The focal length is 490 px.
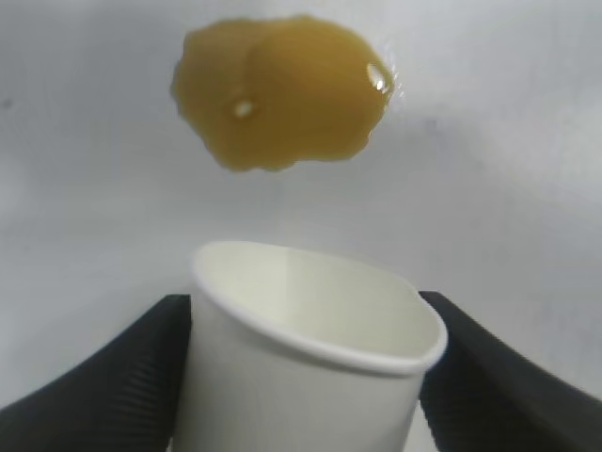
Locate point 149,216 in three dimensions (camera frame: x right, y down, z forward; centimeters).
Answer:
(-5.7, 0.1, 17.6)

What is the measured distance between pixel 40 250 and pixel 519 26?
0.201 meters

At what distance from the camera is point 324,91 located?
0.186 meters

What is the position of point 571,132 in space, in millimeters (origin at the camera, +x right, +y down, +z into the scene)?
(105, -32, 194)

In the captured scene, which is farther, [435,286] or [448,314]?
[435,286]

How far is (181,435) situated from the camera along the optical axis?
100mm

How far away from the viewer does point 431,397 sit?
0.360 ft

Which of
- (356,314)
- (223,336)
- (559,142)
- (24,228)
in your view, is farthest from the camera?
(559,142)

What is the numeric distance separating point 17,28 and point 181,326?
141mm

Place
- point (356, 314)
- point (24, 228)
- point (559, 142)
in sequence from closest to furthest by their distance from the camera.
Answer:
1. point (356, 314)
2. point (24, 228)
3. point (559, 142)

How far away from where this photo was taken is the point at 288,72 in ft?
0.607

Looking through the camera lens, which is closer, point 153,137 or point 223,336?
point 223,336

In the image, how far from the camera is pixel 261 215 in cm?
17.9

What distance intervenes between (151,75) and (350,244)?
9.8 centimetres

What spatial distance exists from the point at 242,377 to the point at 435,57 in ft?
0.508

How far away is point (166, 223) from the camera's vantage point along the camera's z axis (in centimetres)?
17.6

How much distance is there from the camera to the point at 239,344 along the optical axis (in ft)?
0.273

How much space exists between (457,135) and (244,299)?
110 millimetres

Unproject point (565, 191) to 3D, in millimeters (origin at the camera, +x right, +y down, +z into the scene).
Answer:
(101, -8, 191)

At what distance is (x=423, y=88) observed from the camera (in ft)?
0.629

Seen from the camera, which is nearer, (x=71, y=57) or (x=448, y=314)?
(x=448, y=314)

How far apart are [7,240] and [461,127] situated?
6.75 inches

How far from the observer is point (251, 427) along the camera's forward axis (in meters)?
0.084
